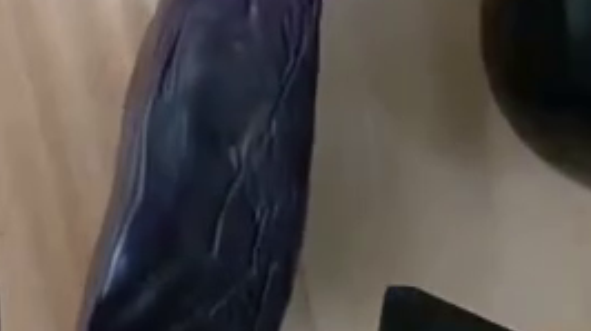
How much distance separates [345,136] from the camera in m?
0.151

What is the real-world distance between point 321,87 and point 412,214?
0.107ft

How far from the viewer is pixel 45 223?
137 mm

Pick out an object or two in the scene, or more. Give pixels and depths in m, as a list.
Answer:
- eggplant (214, 167): 0.102 m

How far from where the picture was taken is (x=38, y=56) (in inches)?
5.25

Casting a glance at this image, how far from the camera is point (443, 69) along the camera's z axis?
15.4 centimetres

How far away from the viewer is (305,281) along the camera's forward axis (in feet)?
0.499

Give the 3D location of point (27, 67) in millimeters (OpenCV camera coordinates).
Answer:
(-52, -19, 133)

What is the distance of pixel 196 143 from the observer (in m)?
0.101

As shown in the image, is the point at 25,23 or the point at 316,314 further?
the point at 316,314

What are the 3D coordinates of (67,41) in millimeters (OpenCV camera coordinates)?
(-44, -24, 134)

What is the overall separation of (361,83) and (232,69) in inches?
2.07

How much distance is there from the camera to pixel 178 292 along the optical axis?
0.100 meters

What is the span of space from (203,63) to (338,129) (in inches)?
2.13

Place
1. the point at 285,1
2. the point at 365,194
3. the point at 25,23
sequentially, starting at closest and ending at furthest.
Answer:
the point at 285,1, the point at 25,23, the point at 365,194

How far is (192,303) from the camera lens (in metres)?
0.101

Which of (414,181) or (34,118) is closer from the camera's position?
(34,118)

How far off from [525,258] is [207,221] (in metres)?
0.087
